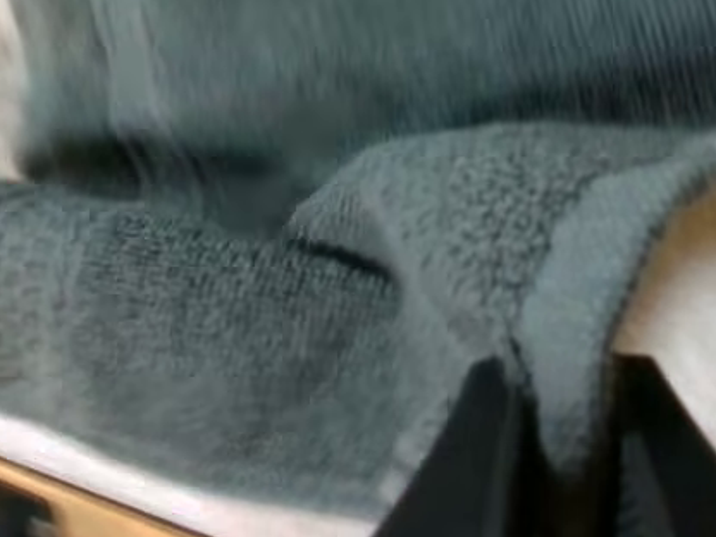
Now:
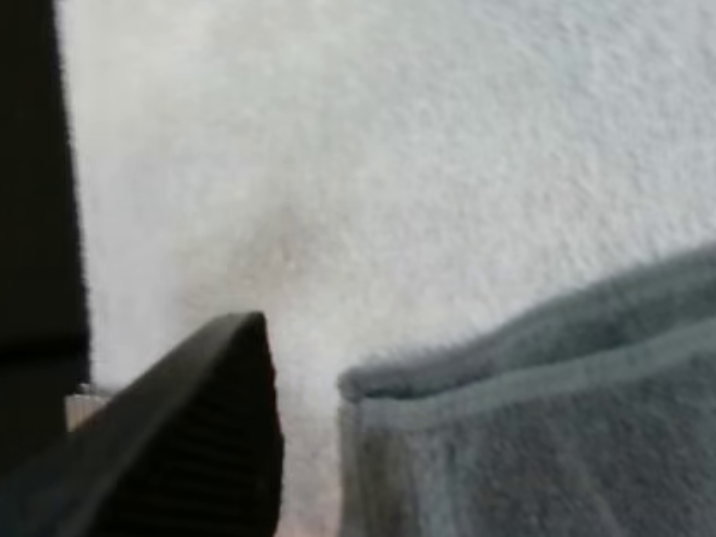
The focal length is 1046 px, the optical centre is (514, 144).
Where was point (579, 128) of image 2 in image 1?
out of view
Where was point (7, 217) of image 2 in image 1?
out of view
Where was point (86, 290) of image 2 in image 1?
out of view
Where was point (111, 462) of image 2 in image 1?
on the gripper
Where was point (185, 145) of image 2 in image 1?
out of view
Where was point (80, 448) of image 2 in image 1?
on the gripper
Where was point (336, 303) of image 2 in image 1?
out of view
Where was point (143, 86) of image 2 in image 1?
out of view
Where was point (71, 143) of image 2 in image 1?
out of view
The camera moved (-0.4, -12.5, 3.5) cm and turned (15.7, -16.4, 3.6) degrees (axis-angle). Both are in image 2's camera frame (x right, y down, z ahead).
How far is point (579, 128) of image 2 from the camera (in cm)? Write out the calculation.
Same point in image 1: out of view, so can't triangulate
Estimated depth ≈ 25.6 cm
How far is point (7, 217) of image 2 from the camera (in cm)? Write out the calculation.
Same point in image 1: out of view, so can't triangulate
Estimated depth ≈ 65.9 cm
